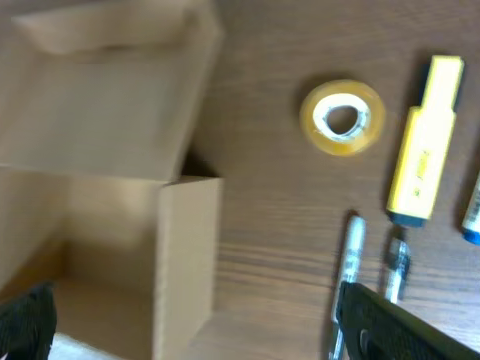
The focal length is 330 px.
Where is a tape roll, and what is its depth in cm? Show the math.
Location: (337, 94)
Opposite edges: (342, 80), (342, 155)
Size in the image = 155 - 80 = 75 px
Real size: about 5.5 cm
Distance = focal length * real size / size in the image = 330 * 5.5 / 75 = 24.2 cm
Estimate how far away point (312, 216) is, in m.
0.269
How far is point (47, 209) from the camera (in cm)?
35.6
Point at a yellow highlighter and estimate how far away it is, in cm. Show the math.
Location: (433, 116)
Opposite edges: (405, 225), (446, 56)
Size in the image = sqrt((446 - 405)^2 + (225 - 56)^2) = 174 px
Real size: about 11.7 cm
Distance = focal length * real size / size in the image = 330 * 11.7 / 174 = 22.2 cm
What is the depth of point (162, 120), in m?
0.237
